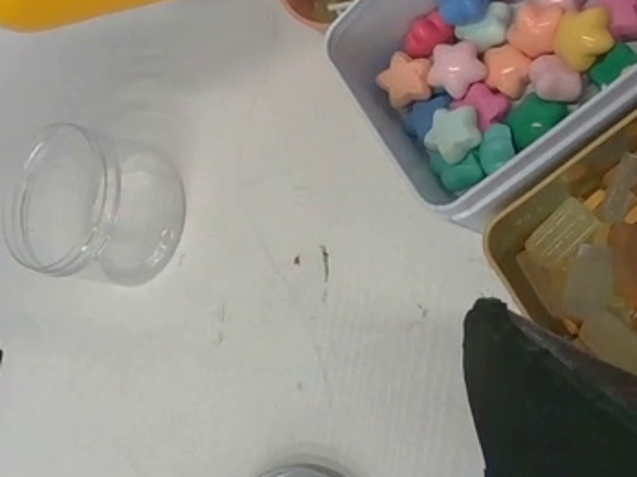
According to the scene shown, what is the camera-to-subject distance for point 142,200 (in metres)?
0.456

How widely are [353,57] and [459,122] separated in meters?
0.053

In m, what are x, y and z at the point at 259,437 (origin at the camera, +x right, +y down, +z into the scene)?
(-0.029, 0.097, 0.386)

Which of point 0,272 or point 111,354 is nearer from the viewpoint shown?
point 111,354

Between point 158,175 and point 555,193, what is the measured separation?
0.240m

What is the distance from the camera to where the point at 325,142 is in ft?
1.283

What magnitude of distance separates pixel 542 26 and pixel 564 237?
0.082 m

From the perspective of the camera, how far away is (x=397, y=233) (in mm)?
361

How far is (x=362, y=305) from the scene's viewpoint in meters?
0.366

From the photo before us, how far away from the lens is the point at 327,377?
1.214 ft

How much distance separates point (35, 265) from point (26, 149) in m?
0.149

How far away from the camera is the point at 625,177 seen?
29.0 cm

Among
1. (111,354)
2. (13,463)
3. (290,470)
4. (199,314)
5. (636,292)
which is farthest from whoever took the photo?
(13,463)

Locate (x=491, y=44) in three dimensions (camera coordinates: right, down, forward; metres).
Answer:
(0.070, -0.080, 0.334)

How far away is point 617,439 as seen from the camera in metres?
0.094

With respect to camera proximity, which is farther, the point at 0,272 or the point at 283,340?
the point at 0,272

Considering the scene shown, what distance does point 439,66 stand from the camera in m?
0.330

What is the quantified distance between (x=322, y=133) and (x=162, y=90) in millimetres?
122

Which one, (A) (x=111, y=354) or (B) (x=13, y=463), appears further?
(B) (x=13, y=463)

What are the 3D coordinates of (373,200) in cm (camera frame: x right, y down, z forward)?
(2.4, -1.7, 37.1)

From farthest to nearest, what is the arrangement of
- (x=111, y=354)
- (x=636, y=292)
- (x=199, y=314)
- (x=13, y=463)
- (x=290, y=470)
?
1. (x=13, y=463)
2. (x=111, y=354)
3. (x=199, y=314)
4. (x=290, y=470)
5. (x=636, y=292)

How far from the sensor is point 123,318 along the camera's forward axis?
17.78 inches

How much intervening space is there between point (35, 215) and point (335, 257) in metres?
0.178
